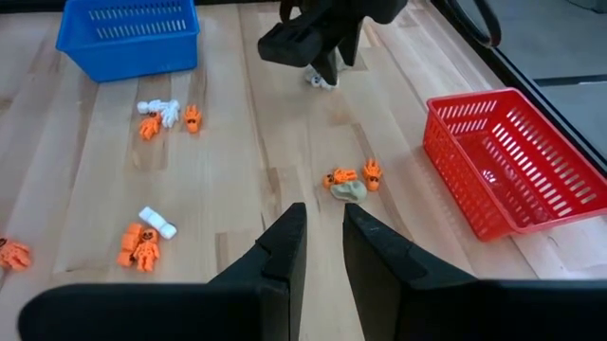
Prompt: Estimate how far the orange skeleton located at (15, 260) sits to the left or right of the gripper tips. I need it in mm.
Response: 240 mm left

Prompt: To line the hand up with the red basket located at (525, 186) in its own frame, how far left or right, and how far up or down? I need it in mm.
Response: 223 mm right and 73 mm down

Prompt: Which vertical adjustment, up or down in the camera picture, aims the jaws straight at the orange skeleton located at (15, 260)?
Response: Down

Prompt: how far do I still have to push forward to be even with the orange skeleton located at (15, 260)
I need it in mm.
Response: Approximately 108 mm

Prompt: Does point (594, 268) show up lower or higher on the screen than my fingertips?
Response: Lower

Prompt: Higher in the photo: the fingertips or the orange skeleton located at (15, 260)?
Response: The fingertips

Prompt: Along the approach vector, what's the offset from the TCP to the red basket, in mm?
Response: Approximately 199 mm

